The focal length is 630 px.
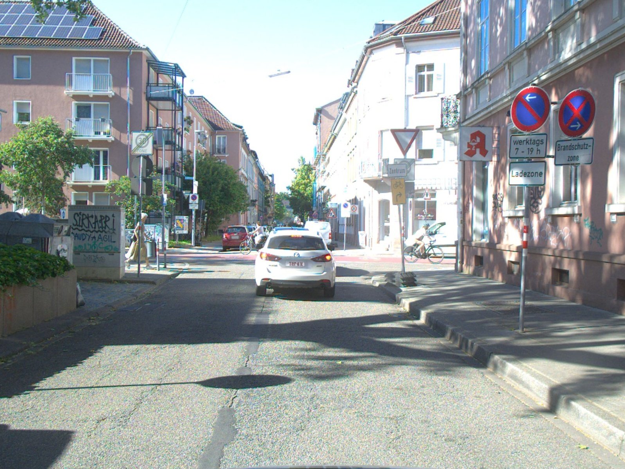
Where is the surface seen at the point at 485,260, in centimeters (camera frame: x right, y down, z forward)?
(461, 65, 1687)

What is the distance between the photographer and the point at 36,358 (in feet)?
25.5

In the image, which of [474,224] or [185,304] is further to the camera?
[474,224]

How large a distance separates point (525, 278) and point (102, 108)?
34.2 meters

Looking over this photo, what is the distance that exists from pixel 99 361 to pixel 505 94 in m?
11.7

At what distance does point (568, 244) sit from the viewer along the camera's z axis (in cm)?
1199

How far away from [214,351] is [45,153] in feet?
90.1

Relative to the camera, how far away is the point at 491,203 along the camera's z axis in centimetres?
1656

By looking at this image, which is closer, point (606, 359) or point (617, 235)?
point (606, 359)

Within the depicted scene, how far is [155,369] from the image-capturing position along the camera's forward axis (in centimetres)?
690

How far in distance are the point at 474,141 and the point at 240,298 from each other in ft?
22.8

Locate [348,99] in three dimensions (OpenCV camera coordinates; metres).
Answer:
(3.00, -10.73, 52.74)

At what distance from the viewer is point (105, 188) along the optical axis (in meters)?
41.1

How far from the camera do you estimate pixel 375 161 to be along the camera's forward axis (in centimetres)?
3894

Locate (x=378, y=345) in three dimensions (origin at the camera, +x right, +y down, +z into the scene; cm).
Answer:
(90, 143, 859)

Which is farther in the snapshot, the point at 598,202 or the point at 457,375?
the point at 598,202

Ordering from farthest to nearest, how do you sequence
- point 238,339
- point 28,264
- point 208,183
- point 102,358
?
point 208,183 → point 28,264 → point 238,339 → point 102,358

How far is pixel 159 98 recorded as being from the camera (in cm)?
4227

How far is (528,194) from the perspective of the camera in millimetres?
13976

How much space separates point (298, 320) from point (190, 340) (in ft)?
7.97

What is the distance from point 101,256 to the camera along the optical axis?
16.8m

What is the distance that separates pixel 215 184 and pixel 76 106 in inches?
496

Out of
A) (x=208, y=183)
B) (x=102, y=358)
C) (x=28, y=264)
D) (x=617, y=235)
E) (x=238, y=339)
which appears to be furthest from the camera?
(x=208, y=183)
